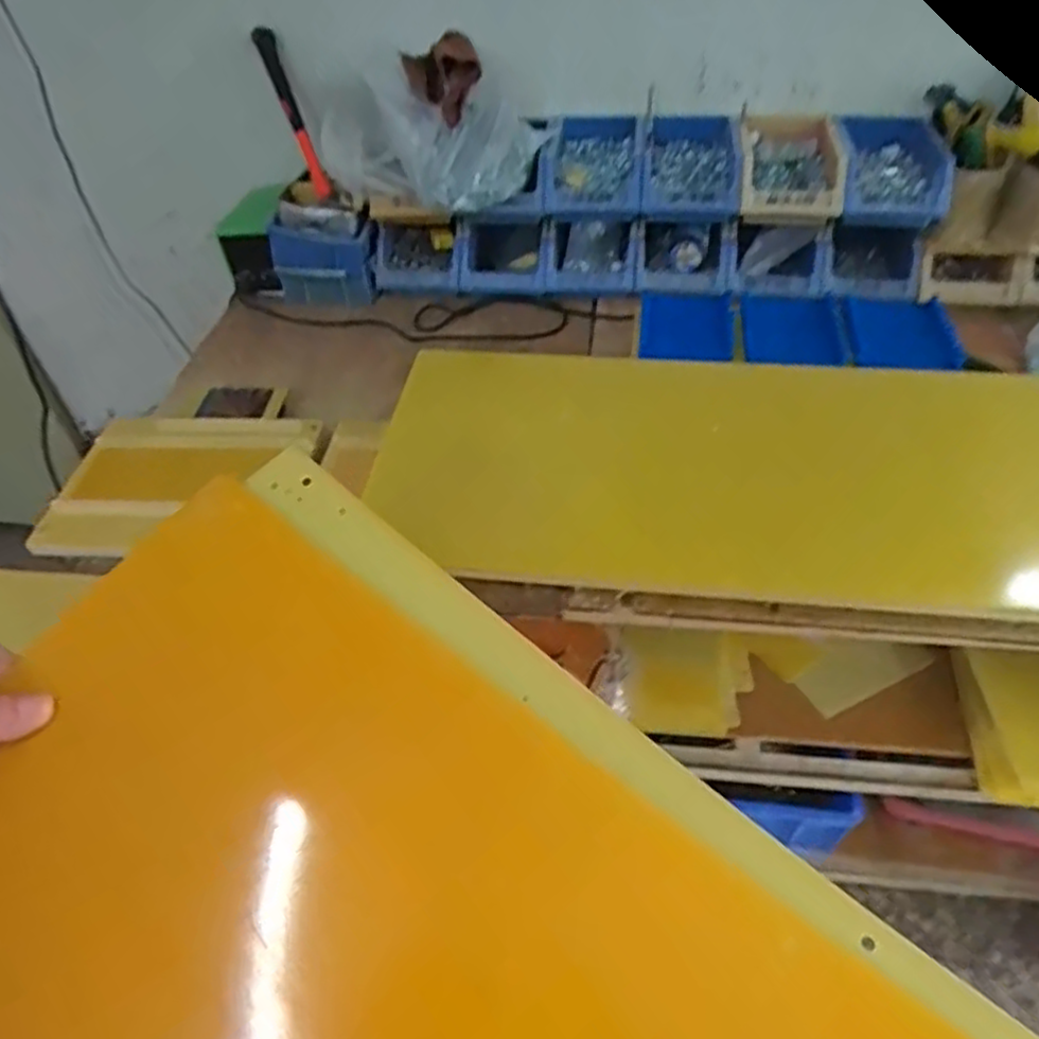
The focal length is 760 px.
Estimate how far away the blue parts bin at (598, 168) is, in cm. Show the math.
Opposite edges: (592, 117), (592, 216)
Real size ≈ 13.9 cm
Size in pixels = 216 - 117 = 99 px
Depth = focal length * real size / size in pixels = 760 * 13.9 / 99 = 106.7 cm
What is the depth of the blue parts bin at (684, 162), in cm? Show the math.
Opposite edges: (691, 116), (690, 221)
Real size ≈ 14.7 cm
Size in pixels = sqrt((691 - 690)^2 + (221 - 116)^2) = 105 px
Depth = focal length * real size / size in pixels = 760 * 14.7 / 105 = 106.4 cm
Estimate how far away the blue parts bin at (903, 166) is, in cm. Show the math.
Opposite edges: (846, 175), (953, 175)
Real size ≈ 14.2 cm
Size in pixels = 953 - 846 = 107 px
Depth = focal length * real size / size in pixels = 760 * 14.2 / 107 = 100.9 cm
